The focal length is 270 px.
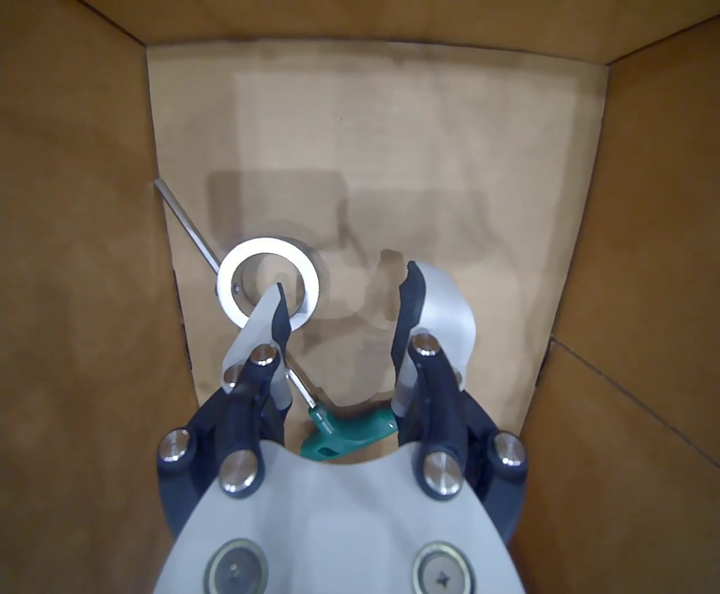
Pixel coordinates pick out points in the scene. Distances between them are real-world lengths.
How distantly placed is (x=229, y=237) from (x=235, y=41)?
0.088 meters

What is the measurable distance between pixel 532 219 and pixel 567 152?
3.6cm

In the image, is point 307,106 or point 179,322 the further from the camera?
point 179,322

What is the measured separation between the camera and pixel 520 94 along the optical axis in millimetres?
119

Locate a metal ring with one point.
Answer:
(269, 246)

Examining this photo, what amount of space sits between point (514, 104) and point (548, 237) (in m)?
0.069

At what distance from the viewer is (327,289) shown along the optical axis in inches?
5.83

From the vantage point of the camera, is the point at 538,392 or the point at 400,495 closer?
the point at 400,495

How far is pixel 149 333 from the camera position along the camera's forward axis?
0.130 meters

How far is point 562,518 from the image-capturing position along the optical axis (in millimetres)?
135

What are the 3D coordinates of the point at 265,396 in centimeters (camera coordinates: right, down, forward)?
(-2.6, 3.3, 7.9)

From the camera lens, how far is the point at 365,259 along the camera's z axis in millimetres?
143

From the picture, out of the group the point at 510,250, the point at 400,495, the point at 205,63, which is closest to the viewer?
the point at 400,495

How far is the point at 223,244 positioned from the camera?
0.139 meters

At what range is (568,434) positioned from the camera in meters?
0.138

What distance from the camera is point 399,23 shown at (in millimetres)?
99

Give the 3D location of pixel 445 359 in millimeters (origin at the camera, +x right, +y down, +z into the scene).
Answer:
(29, 23, 83)

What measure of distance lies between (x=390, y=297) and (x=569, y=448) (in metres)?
0.129

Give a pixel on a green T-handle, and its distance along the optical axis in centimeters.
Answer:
(343,433), 16.2 centimeters
